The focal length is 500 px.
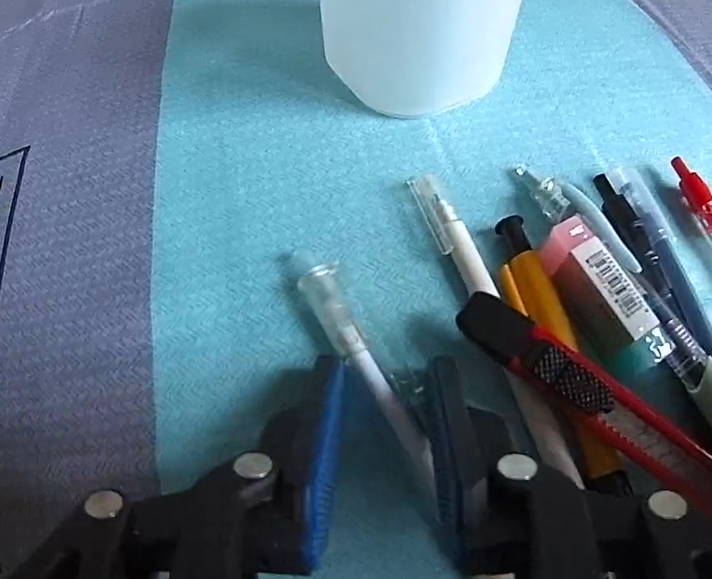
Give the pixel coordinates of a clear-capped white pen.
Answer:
(345, 326)

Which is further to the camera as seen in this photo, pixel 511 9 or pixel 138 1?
pixel 138 1

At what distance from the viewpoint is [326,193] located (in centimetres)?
15.7

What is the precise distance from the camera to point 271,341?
13.6 cm

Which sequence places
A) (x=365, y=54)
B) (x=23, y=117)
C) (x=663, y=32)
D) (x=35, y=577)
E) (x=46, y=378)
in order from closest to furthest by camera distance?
(x=35, y=577)
(x=46, y=378)
(x=365, y=54)
(x=23, y=117)
(x=663, y=32)

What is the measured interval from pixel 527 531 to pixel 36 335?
0.485 ft

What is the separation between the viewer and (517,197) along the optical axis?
15.6 cm

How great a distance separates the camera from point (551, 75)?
0.18m

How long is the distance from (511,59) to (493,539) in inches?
7.40

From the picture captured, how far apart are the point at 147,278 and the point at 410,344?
0.08m

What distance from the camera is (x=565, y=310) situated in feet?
0.42

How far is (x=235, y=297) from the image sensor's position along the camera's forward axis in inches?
5.59

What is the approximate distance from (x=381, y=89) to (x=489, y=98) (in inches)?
1.79

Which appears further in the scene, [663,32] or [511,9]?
[663,32]

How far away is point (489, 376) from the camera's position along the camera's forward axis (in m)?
0.13

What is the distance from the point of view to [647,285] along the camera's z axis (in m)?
0.12

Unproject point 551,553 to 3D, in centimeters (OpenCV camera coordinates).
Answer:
(2.6, 3.8, 5.9)

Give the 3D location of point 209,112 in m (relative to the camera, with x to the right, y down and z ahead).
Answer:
(-0.057, -0.067, 0.175)
